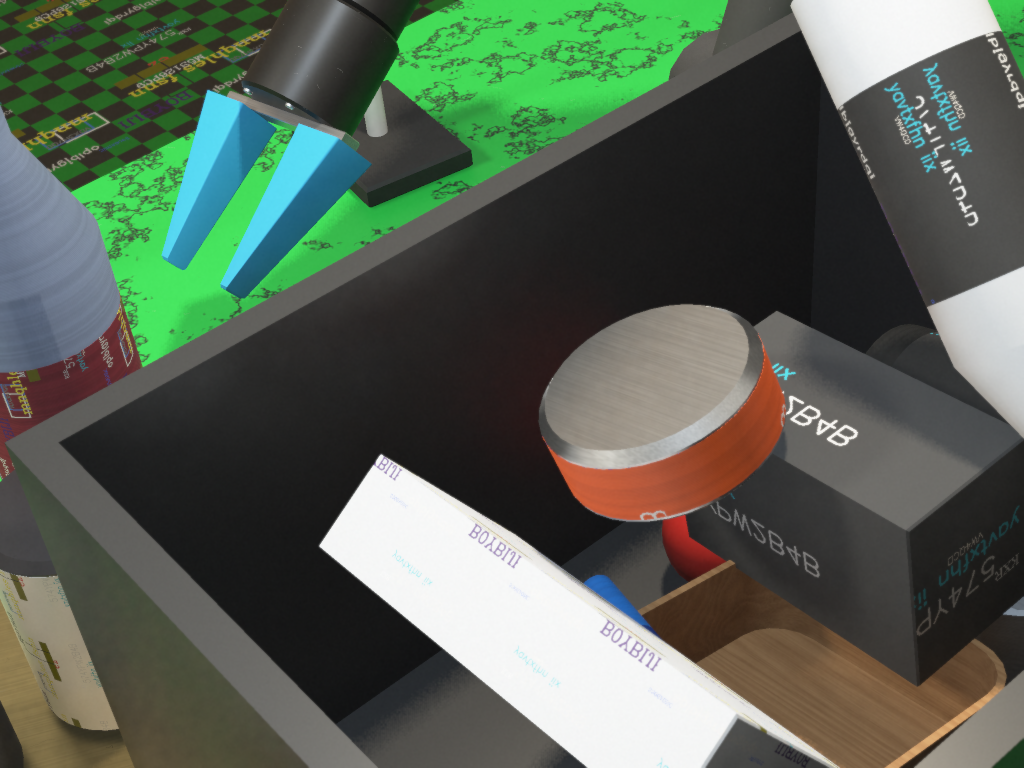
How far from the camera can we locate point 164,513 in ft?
1.919

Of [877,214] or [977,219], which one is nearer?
[977,219]

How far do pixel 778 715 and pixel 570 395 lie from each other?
0.158m

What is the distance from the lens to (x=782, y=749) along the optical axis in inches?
18.99

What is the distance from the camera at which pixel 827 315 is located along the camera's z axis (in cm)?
80.1

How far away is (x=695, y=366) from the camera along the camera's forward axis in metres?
0.571

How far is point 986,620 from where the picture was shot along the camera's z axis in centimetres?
60.3

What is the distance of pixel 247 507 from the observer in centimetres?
61.1

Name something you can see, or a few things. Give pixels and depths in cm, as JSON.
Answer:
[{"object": "can", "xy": [663, 413], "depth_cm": 55.8}]

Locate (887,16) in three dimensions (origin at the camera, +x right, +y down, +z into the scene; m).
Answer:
(0.123, -0.120, 0.534)

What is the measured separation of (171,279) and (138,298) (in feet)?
0.078

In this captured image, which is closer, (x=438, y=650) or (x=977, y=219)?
(x=977, y=219)

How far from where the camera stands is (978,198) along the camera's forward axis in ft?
1.742

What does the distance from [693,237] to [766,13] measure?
0.191 metres

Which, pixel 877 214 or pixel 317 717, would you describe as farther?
pixel 877 214

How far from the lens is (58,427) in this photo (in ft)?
1.784

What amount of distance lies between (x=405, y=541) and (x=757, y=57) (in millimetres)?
275

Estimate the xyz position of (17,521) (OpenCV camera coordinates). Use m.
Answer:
(-0.203, 0.057, 0.670)
